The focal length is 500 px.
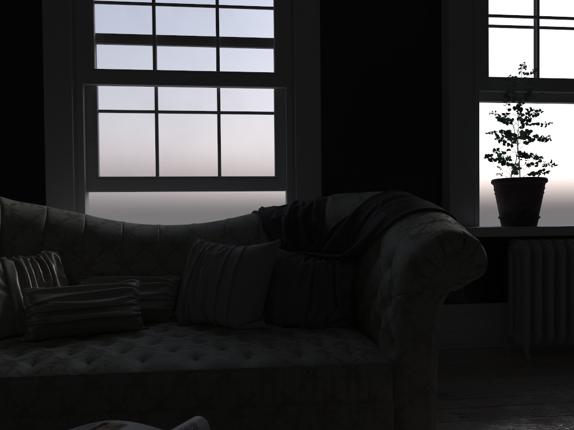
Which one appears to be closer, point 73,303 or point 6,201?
point 73,303

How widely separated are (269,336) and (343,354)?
15.0 inches

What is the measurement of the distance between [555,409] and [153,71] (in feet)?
10.3

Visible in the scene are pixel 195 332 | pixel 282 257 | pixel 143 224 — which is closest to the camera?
pixel 195 332

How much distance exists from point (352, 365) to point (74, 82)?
8.66 feet

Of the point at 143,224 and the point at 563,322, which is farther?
the point at 563,322

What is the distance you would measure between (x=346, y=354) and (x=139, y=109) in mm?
2302

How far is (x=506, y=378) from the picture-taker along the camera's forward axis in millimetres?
3019

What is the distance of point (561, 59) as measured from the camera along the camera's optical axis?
145 inches

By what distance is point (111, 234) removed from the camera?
9.31 ft

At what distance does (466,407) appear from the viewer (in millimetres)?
2584

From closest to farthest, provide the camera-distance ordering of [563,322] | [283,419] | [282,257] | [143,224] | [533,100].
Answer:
[283,419]
[282,257]
[143,224]
[563,322]
[533,100]

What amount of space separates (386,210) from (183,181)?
1587mm

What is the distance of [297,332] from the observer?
234cm

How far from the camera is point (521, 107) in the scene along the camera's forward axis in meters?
3.40

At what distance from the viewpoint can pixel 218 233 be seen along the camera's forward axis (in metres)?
2.90

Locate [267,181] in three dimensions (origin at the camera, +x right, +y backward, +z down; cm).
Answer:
(-14, -351, -31)

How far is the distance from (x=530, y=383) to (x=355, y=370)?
5.14 feet

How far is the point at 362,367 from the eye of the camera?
6.43 feet

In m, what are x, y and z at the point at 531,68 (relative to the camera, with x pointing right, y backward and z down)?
(1.81, -3.68, -1.16)

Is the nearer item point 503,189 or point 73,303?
point 73,303

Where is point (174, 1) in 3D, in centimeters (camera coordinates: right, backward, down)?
(-77, -339, -152)

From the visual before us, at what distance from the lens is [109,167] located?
3.42 metres
